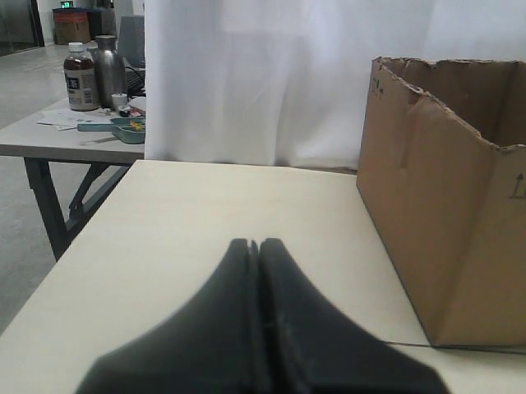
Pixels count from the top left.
[INFO] the wide box seen at [444, 214] to the bottle seen at [81, 76] straight line (inches): 35.8
[INFO] the bottle seen at [81, 76] measured length (inches): 6.7
[INFO] object width the bottle seen at [81, 76] (inches): 2.8
